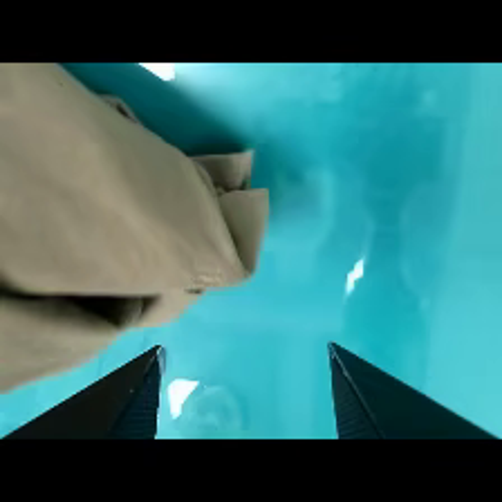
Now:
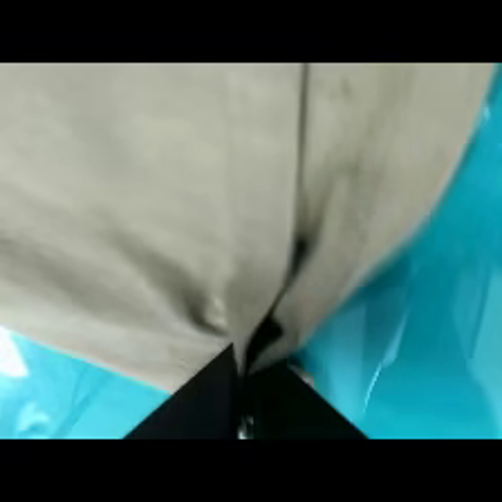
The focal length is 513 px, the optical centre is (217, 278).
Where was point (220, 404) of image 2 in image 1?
on the gripper
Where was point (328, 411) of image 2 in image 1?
on the gripper
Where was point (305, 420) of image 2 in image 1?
on the gripper
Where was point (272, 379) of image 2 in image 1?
on the gripper
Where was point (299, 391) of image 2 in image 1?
on the gripper
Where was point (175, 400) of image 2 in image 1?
on the gripper
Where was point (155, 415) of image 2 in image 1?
on the gripper
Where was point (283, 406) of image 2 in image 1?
on the gripper
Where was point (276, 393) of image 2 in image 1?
on the gripper
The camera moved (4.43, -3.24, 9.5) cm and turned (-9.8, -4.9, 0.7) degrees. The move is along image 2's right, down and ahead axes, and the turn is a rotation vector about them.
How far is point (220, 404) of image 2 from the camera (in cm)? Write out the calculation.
Match in image 1: it moves with the camera, so can't triangulate
Estimated depth: about 12.3 cm
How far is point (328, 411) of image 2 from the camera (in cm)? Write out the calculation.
Match in image 1: it moves with the camera, so can't triangulate
Estimated depth: about 11.7 cm
